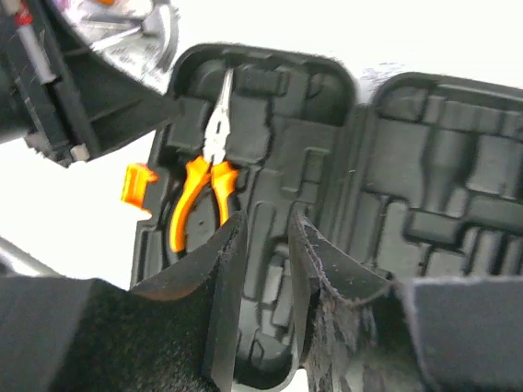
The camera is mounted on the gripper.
Question: Camera view: the case @ 428,180 left or right of the gripper?
Answer: Right

Question: How far is the hammer @ 160,24 laterally from where the fingertips are?
Answer: 8.9 centimeters to the left

Question: Would moving the gripper 4 centimeters in its pointing direction leave it still before the case @ 428,180?
Answer: Yes

Question: whats the distance to the pliers @ 209,167 from the gripper fingers
Answer: 14.2 centimeters

